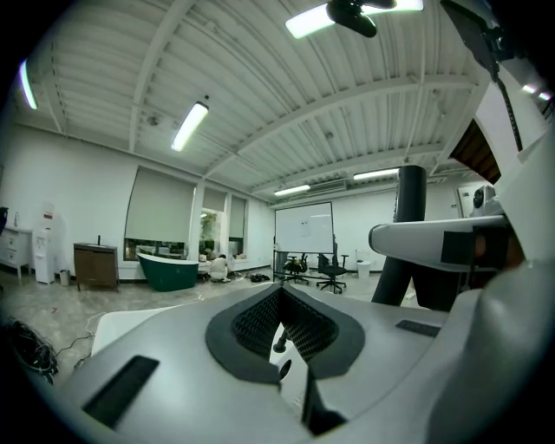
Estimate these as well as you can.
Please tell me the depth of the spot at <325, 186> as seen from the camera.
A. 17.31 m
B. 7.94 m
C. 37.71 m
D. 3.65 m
D.

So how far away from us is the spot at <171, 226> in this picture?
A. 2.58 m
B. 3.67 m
A.

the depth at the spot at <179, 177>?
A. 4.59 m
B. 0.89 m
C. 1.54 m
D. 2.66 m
D.

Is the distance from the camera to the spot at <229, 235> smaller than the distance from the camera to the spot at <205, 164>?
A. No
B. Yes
A.

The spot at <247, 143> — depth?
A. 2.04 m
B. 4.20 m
A.

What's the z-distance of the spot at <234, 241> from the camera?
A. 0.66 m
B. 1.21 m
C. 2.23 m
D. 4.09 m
D.

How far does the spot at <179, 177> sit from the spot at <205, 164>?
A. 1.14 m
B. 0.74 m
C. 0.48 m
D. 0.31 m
B.

